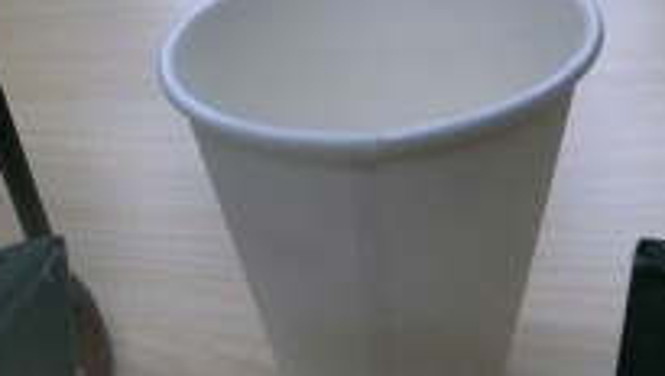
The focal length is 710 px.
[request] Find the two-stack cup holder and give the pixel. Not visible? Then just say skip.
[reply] skip
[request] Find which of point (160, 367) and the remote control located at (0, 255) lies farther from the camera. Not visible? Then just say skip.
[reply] skip
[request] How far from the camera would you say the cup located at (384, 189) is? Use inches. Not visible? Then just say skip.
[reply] Approximately 4.0in.
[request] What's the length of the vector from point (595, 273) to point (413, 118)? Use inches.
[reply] Approximately 3.0in.
